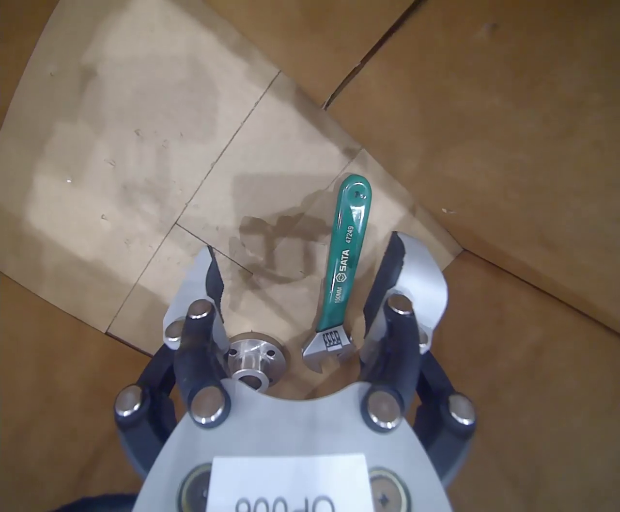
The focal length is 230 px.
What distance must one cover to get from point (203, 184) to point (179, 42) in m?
0.075

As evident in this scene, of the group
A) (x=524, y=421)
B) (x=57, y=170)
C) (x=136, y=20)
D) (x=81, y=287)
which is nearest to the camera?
(x=524, y=421)

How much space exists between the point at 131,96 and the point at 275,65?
0.082 meters

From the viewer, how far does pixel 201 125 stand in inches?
5.27

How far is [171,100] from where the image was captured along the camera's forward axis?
12.7 cm

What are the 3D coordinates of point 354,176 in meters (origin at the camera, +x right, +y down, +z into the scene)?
(0.034, -0.045, 0.139)

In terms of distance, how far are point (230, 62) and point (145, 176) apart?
83mm

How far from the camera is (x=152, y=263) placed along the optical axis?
0.163 metres

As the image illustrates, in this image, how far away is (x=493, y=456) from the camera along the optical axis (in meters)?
0.091

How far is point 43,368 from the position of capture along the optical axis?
13.8 centimetres

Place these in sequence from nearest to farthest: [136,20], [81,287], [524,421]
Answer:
[524,421] < [136,20] < [81,287]

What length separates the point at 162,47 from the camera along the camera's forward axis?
117mm

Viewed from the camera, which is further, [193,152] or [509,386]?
[193,152]

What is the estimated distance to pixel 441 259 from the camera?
0.175 metres

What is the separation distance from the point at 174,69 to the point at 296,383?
0.247 meters

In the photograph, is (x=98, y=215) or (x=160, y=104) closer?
(x=160, y=104)

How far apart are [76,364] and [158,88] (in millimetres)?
187

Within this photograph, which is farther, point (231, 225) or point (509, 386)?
point (231, 225)

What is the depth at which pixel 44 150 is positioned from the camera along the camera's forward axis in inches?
5.17

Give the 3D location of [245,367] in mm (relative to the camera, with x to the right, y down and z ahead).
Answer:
(-39, 89, 176)

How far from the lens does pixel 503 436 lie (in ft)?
0.303

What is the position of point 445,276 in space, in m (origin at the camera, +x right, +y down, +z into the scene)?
(0.113, 0.020, 0.173)

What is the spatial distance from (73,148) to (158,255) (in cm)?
8.1
